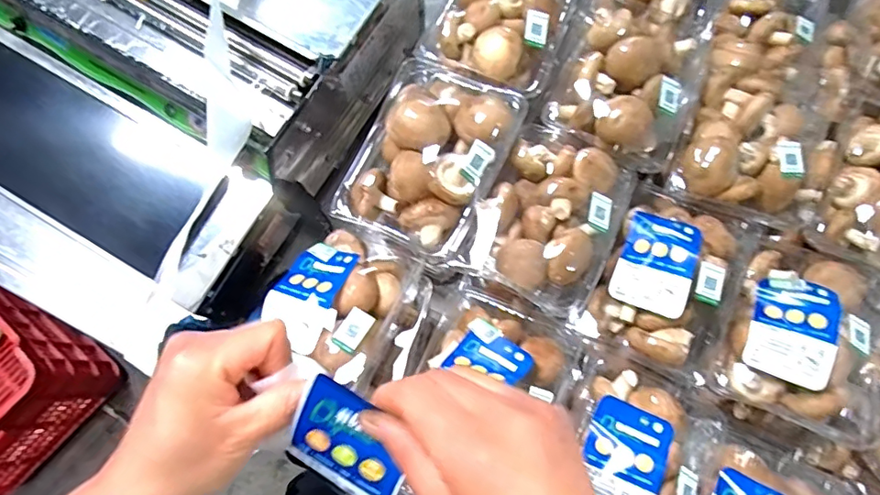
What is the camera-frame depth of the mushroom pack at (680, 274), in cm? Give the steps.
Edge pixels: (709, 205), (638, 362)
Real span parallel to the image plane: about 15.9 cm
Span in pixels = sqrt((709 - 638)^2 + (362 - 205)^2) = 172 px
Focal length: about 520 px
Depth = focal length * real span / span in pixels = 520 * 15.9 / 172 = 48.1 cm
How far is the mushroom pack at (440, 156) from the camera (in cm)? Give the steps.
Edge pixels: (469, 79), (389, 234)
Real span parallel to the image plane: about 16.2 cm
Span in pixels = sqrt((469 - 389)^2 + (234 - 79)^2) = 174 px
Depth = focal length * real span / span in pixels = 520 * 16.2 / 174 = 48.4 cm
